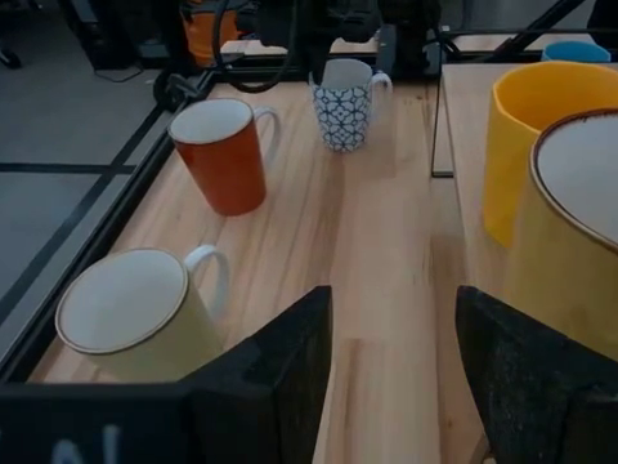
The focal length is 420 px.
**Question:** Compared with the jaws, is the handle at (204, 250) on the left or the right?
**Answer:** Left, that's it.

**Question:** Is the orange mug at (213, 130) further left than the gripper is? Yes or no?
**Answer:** yes

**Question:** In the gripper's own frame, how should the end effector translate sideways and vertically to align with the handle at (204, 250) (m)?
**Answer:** Move 0.15 meters to the left and 0.08 meters down.

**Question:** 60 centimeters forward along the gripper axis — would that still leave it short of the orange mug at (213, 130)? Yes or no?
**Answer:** no

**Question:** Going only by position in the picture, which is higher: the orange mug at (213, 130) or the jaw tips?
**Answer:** The orange mug at (213, 130) is higher in the picture.

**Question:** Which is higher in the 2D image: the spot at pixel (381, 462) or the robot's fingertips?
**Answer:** The robot's fingertips are higher in the 2D image.

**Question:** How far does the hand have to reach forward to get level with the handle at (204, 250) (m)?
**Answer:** 0.24 meters.

